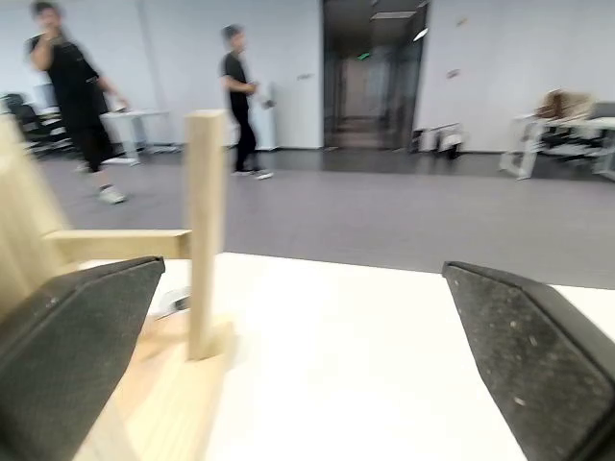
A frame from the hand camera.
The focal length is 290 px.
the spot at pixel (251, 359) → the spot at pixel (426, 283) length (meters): 0.273
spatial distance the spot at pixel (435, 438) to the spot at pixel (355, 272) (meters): 0.252
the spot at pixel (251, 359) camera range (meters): 0.300
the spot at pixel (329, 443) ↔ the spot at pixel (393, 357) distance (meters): 0.115
